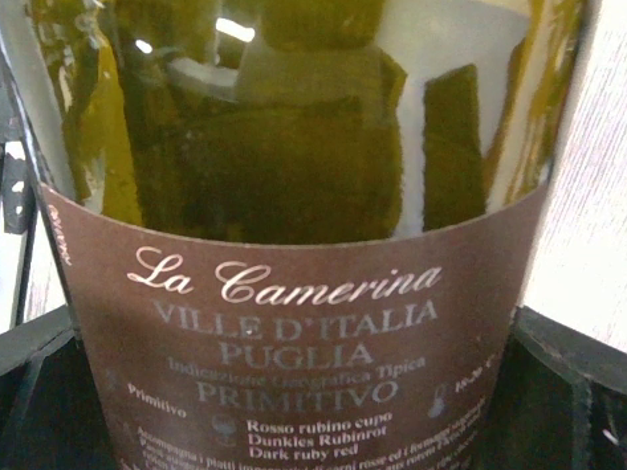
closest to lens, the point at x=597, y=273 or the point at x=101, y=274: the point at x=101, y=274
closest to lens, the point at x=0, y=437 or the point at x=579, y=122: the point at x=0, y=437
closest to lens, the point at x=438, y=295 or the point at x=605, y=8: the point at x=438, y=295
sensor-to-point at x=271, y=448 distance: 6.9 centimetres
